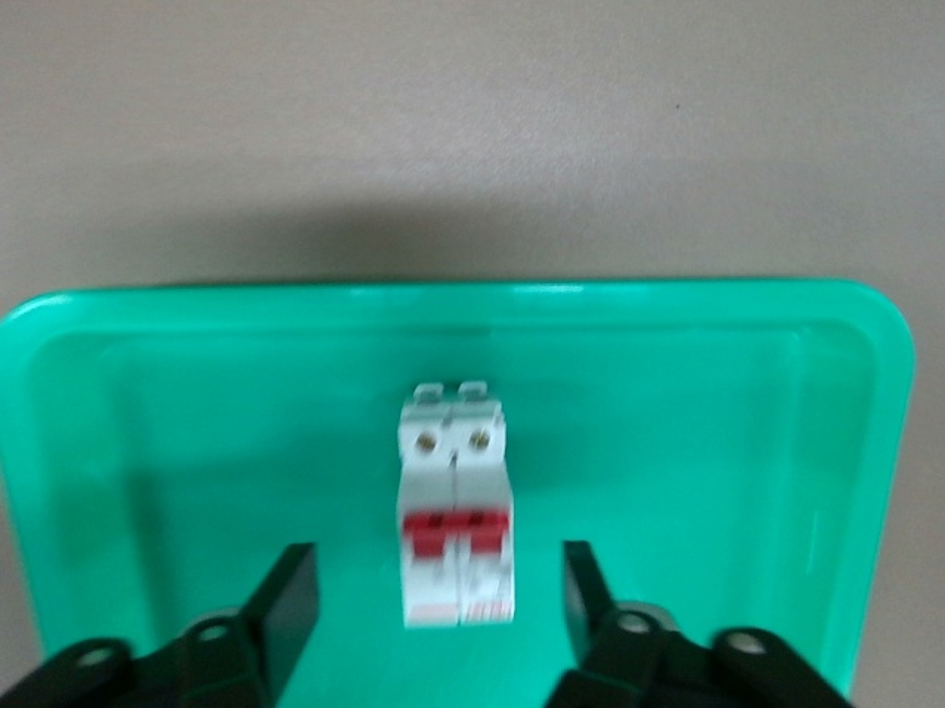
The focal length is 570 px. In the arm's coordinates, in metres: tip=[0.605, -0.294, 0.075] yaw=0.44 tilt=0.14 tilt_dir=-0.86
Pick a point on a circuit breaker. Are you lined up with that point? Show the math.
Circuit breaker: at (456, 505)
Going straight down, the gripper lands at: (438, 546)
Offset right in the picture ~ 0.006 m
Offset up in the picture ~ 0.010 m
Picture right, in the arm's axes = (cos(yaw), sin(yaw)) = (cos(0.44), sin(0.44)) = (0.905, 0.426)
Picture up, in the arm's axes = (-sin(yaw), cos(yaw)) = (-0.426, 0.905)
Move = offset right * picture right + offset up * picture up = 0.006 * (0.905, 0.426) + 0.010 * (-0.426, 0.905) = (0.001, 0.012) m
Target = tip + move = (0.605, -0.294) + (0.001, 0.012) = (0.606, -0.282) m
Distance to move = sqrt(0.001**2 + 0.012**2) = 0.012 m
Lined up (within 0.02 m)? 0.012 < 0.02, so yes
